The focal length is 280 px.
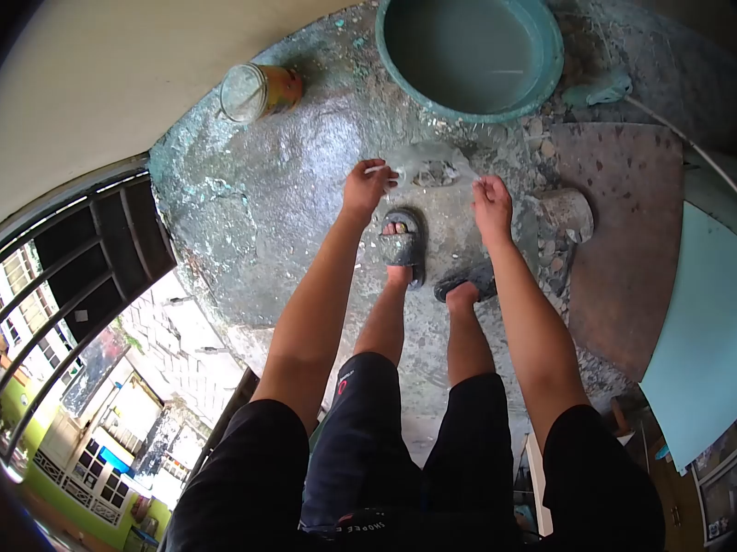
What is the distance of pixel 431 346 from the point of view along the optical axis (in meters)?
1.164

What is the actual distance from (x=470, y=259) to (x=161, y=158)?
153.1cm

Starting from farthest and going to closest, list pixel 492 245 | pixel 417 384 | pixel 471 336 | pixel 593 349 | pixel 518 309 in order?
pixel 417 384 > pixel 593 349 > pixel 471 336 > pixel 492 245 > pixel 518 309

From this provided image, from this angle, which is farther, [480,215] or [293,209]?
[293,209]

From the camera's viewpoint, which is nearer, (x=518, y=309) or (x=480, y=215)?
(x=518, y=309)

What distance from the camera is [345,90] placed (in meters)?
0.705

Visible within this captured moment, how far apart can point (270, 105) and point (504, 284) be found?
2.370ft

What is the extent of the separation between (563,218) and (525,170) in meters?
0.209

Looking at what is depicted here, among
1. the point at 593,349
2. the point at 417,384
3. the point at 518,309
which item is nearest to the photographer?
the point at 518,309

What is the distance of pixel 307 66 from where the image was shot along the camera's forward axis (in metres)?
0.685

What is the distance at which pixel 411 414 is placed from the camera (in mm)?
1485

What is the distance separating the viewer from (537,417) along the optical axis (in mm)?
279

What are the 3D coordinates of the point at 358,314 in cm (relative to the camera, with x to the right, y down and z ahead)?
(-4.3, 16.0, 115.9)

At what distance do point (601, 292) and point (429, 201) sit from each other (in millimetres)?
675

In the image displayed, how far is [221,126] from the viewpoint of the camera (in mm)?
886

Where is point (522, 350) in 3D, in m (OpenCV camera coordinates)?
(0.217, 0.107, 0.349)

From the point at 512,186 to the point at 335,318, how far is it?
0.681 metres

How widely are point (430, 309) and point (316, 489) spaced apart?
0.796 m

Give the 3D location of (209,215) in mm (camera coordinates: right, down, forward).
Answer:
(-775, -285, 1198)

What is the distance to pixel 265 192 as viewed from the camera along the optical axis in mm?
993

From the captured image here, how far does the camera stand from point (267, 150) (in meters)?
0.894

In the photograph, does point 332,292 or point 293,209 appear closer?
point 332,292

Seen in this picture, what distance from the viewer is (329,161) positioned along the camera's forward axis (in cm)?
84.6
